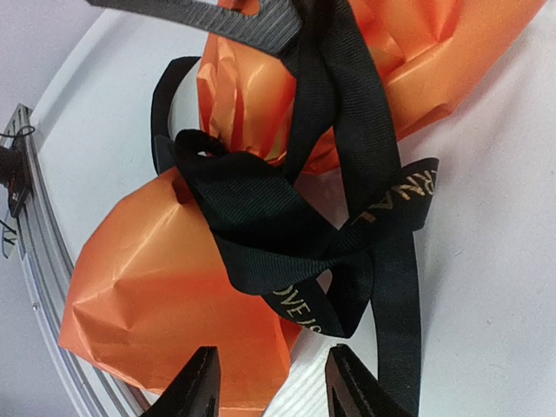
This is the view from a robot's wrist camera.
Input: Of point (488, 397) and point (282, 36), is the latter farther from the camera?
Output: nope
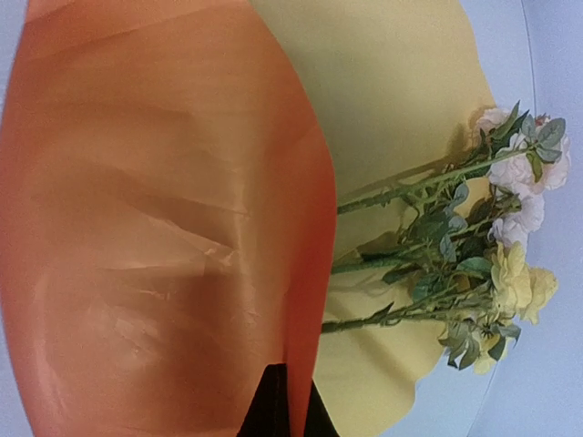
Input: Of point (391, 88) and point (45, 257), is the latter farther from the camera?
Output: nope
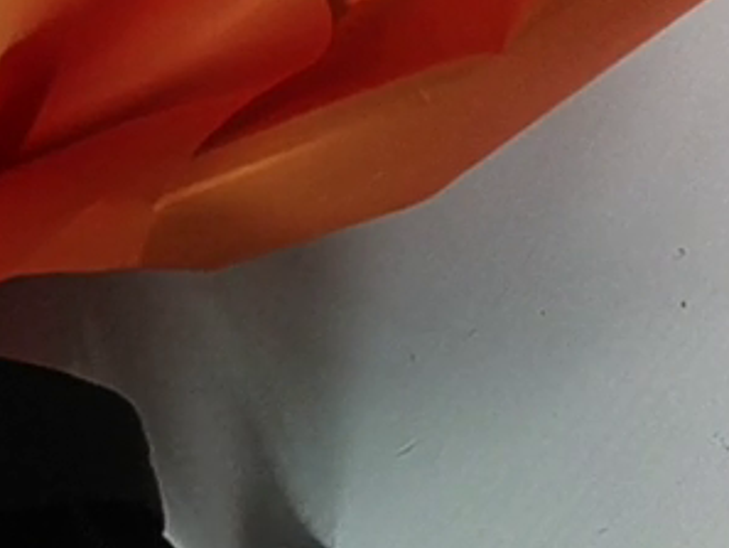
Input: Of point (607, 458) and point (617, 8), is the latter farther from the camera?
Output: nope
